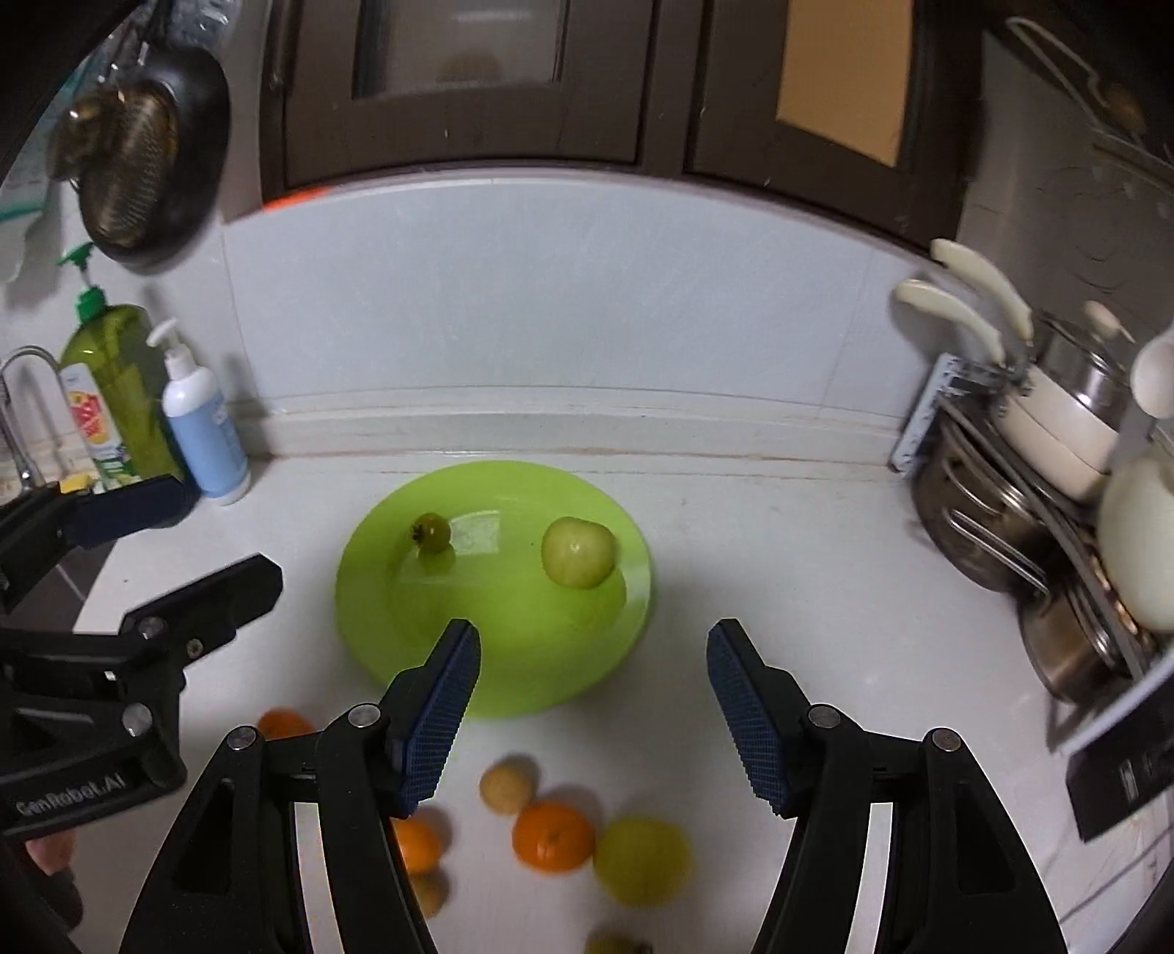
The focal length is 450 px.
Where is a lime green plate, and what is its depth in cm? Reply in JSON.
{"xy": [513, 661], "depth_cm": 26.5}
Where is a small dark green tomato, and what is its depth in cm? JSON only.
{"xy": [431, 530], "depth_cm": 30.8}
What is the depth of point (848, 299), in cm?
34.9
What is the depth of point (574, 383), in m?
0.399
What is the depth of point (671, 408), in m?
0.421
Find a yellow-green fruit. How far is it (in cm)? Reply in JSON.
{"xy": [641, 858], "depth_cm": 15.4}
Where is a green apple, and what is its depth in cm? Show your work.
Location: (579, 552)
Endpoints: (541, 548), (617, 560)
Size in the image = √((617 - 541)² + (560 - 548)²) = 77 px
Real size ≈ 5.1 cm
Distance = focal length × real size / size in the image = 450 × 5.1 / 77 = 29.8 cm
